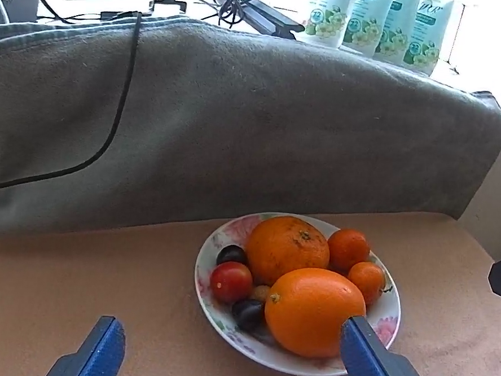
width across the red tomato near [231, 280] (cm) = 3.2
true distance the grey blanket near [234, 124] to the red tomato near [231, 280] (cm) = 12.3
